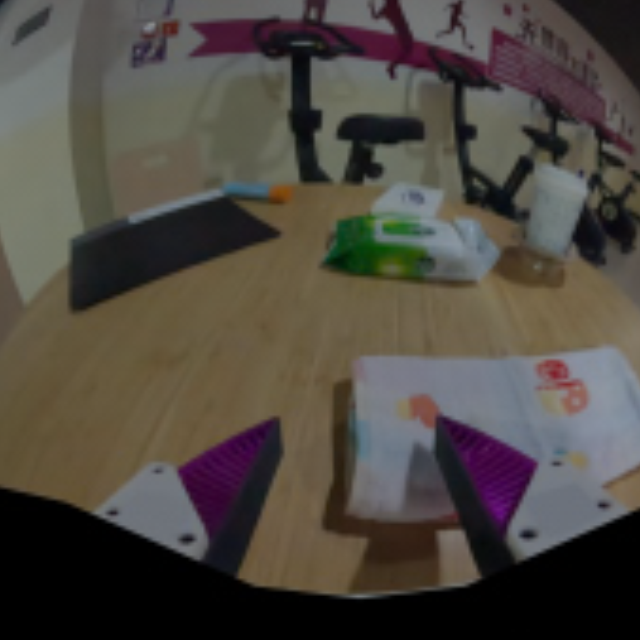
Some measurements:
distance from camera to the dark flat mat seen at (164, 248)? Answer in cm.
43

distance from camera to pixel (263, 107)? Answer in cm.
159

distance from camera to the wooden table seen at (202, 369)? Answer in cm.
27

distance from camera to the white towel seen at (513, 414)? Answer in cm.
21

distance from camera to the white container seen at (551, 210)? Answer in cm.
35

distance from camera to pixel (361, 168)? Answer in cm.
109

